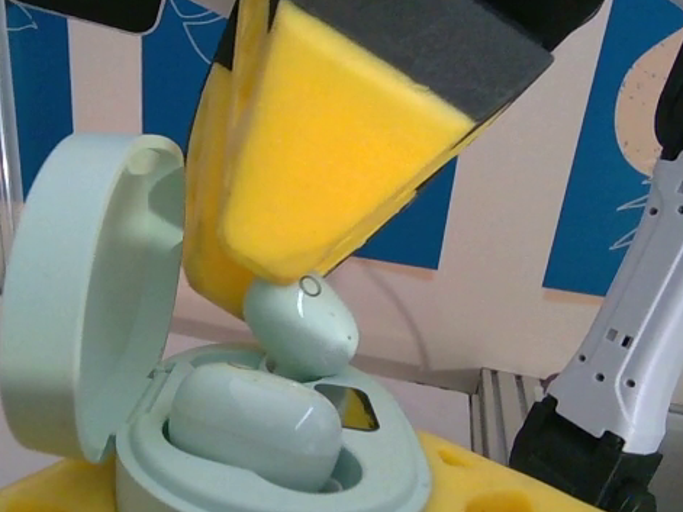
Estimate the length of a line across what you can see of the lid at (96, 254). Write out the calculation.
Real size: about 4.1 cm
Edge pixels: (57, 454), (120, 136)
Apparent size = sqrt((120 - 57)^2 + (454 - 136)^2) = 324 px
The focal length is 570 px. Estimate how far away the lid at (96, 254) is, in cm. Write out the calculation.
Depth = focal length * real size / apparent size = 570 * 4.1 / 324 = 7.2 cm
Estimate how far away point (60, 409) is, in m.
0.064
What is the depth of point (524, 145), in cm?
64.5
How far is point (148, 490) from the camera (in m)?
0.064
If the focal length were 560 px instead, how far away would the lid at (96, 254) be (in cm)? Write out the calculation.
Depth = focal length * real size / apparent size = 560 * 4.1 / 324 = 7.1 cm
